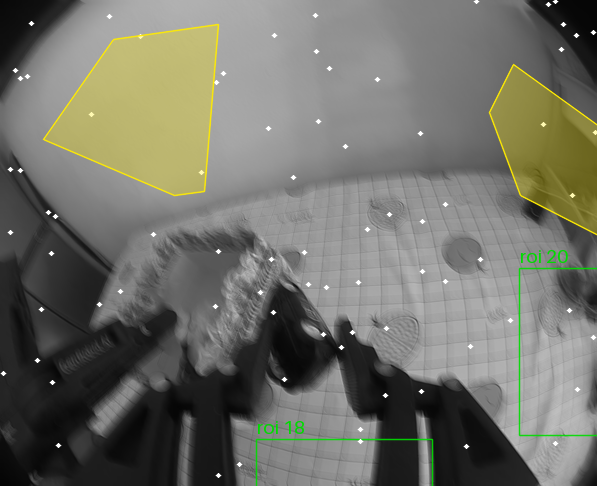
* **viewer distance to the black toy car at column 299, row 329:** 10 centimeters
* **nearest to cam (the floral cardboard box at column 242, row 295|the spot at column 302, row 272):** the floral cardboard box at column 242, row 295
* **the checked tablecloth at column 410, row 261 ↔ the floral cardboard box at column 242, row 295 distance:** 23 centimeters
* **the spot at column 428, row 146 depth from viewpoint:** 39 centimeters
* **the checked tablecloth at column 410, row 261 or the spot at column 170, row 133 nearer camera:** the checked tablecloth at column 410, row 261
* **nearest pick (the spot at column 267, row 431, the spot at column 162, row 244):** the spot at column 267, row 431
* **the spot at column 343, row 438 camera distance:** 21 centimeters
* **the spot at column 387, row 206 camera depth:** 37 centimeters
